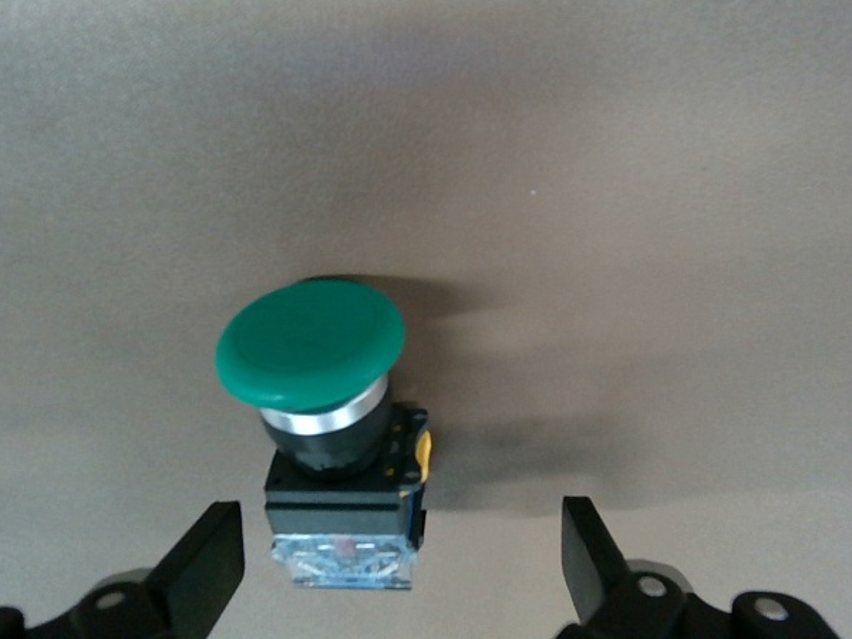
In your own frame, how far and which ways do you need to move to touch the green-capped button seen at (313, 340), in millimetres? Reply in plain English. To bring the fingertips to the green-capped button seen at (313, 340), the gripper must move 16 millimeters left, 59 millimeters up and 45 millimeters back.
